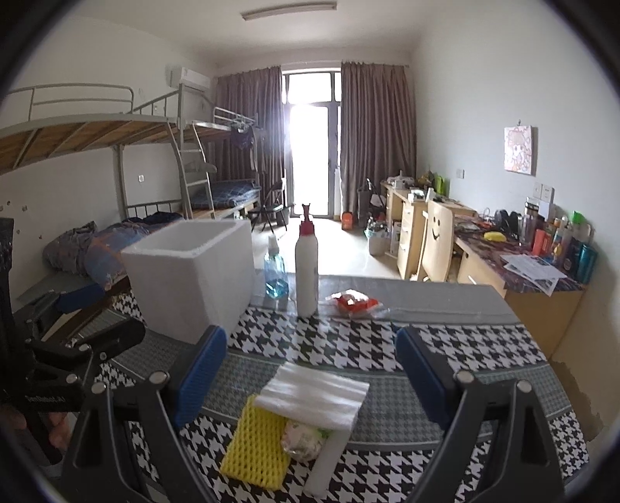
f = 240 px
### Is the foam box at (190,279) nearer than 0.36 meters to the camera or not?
yep

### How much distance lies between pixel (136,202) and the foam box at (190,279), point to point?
2.78 meters

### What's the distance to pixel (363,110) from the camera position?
3.00 meters

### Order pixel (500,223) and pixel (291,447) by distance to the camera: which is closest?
pixel (291,447)

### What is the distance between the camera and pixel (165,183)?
2.64 meters

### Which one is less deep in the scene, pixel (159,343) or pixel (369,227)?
pixel (159,343)

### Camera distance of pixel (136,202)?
2.18 meters

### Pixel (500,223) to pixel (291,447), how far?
1.31 meters

